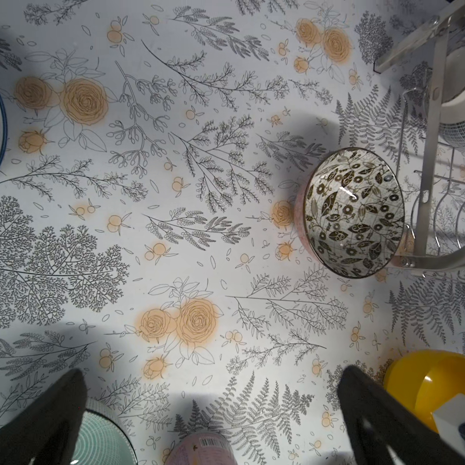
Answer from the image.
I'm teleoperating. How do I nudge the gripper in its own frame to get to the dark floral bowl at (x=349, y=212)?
right by 16.0 cm, then down by 2.9 cm, then forward by 21.4 cm
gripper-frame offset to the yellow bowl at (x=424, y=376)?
right by 23.0 cm, then down by 17.0 cm, then forward by 12.2 cm
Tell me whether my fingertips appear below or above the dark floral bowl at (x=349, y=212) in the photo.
below
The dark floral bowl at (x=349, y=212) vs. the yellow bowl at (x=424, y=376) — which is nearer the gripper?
dark floral bowl
